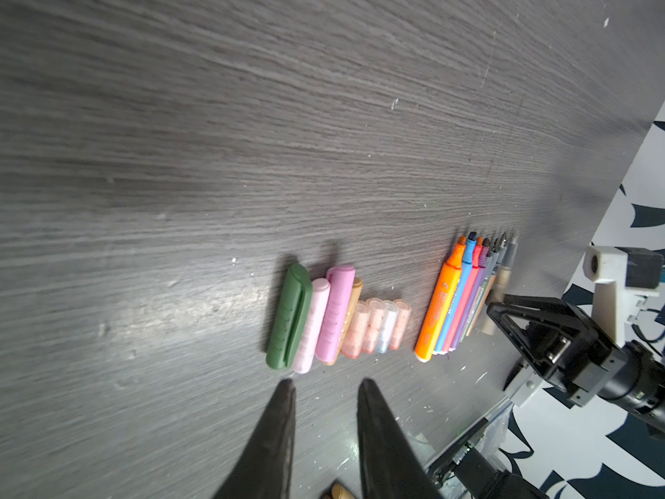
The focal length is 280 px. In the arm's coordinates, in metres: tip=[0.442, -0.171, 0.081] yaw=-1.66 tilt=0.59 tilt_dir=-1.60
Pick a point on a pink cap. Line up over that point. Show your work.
Pink cap: at (302, 362)
Where the gripper would land: (250, 295)
Offset right in the picture: about 0.023 m
Offset up in the picture: about -0.049 m
Picture right, in the arm's axes = (cos(yaw), sin(yaw)) = (cos(-1.66), sin(-1.66)) = (-0.089, -0.996)
Picture up, in the arm's axes = (-sin(yaw), cos(yaw)) = (0.996, -0.089)
Move = offset right * picture right + offset up * picture up = 0.023 * (-0.089, -0.996) + (-0.049) * (0.996, -0.089) = (-0.051, -0.019) m
New position = tip + move = (0.442, -0.171) + (-0.051, -0.019) = (0.391, -0.190) m
Length of the move = sqrt((-0.051)^2 + (-0.019)^2) = 0.054 m
Lined up before the move (within 0.02 m)? 0.054 >= 0.02, so no
